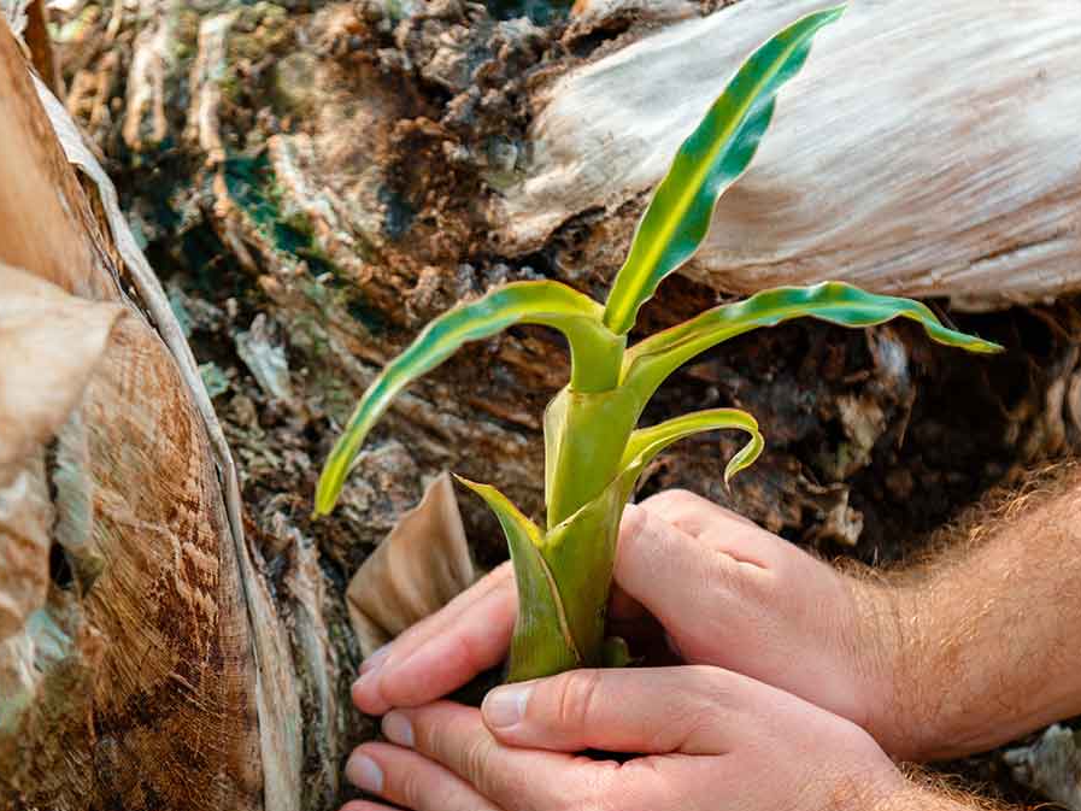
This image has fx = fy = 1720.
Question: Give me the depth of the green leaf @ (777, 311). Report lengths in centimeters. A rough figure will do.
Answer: 58 centimetres

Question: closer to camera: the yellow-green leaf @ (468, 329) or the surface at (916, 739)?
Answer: The yellow-green leaf @ (468, 329)

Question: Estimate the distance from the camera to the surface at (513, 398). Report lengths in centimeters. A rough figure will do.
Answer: 85 centimetres

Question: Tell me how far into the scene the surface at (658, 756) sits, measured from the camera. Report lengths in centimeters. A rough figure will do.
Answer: 71 centimetres

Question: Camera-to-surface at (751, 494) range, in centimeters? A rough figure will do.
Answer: 84 centimetres

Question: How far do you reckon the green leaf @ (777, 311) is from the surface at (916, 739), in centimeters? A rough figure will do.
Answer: 28 centimetres

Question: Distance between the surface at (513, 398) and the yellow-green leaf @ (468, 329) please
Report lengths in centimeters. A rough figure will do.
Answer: 31 centimetres

